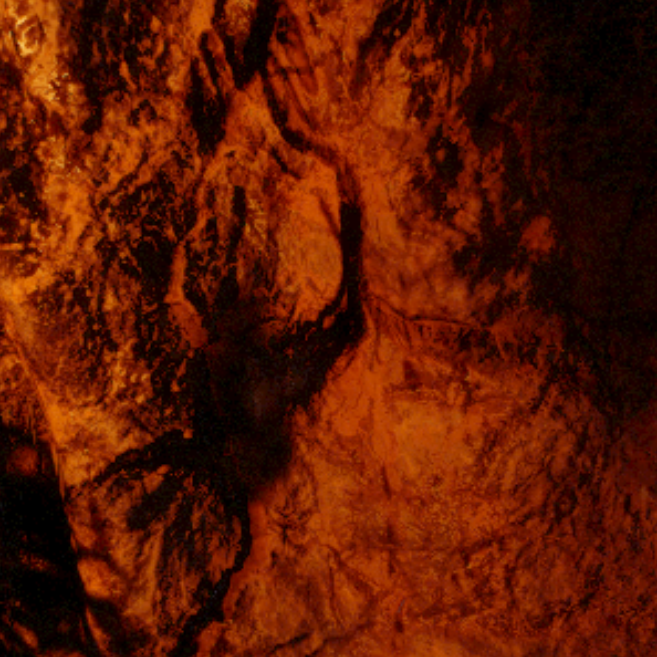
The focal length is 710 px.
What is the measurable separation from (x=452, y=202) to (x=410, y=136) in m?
0.14

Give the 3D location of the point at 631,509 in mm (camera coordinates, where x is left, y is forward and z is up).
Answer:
(-605, 1442, -373)

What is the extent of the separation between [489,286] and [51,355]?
0.93m

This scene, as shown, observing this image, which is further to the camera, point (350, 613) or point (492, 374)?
point (350, 613)

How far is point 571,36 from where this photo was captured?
1.49 metres

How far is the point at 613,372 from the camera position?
151cm

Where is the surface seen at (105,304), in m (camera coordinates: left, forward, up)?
(0.48, 1.51, 0.05)

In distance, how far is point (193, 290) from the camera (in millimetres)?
1605

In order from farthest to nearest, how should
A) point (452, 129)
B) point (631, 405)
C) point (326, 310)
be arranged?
1. point (326, 310)
2. point (631, 405)
3. point (452, 129)

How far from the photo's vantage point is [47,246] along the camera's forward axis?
1.49m

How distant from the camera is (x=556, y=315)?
4.80 feet

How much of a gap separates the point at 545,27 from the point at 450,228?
15.9 inches

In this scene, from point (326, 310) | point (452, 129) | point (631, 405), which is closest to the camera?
point (452, 129)

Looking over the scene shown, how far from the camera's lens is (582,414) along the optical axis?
1.44 meters

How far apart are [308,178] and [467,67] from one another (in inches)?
16.4

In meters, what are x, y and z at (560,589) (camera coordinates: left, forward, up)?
(-0.45, 1.37, -0.52)

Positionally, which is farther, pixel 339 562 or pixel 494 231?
pixel 339 562

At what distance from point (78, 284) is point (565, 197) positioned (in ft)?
3.30

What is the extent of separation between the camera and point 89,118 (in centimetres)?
158

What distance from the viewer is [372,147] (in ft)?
4.70

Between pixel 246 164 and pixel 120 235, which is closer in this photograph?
pixel 120 235

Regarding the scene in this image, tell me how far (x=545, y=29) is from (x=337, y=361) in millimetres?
768

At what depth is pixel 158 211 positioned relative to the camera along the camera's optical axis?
1.59 m
